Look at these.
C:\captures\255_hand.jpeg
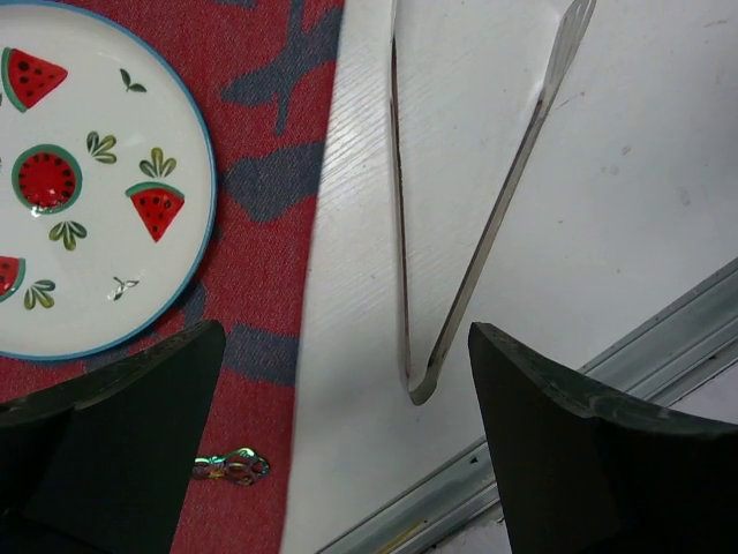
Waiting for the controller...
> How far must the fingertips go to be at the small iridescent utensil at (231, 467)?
roughly 19.6 cm
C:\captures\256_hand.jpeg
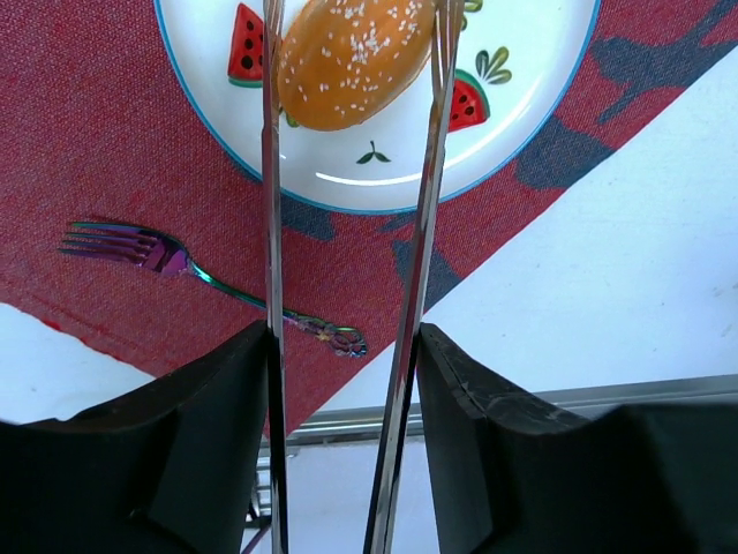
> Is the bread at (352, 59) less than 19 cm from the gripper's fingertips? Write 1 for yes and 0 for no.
1
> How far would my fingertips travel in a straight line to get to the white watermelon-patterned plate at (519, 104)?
roughly 17.7 cm
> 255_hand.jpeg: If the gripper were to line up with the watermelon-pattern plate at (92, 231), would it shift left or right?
left
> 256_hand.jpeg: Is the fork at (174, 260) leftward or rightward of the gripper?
left
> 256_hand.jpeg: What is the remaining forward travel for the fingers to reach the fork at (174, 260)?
roughly 10.0 cm
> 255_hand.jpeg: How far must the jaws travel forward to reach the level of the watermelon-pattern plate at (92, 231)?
roughly 11.5 cm
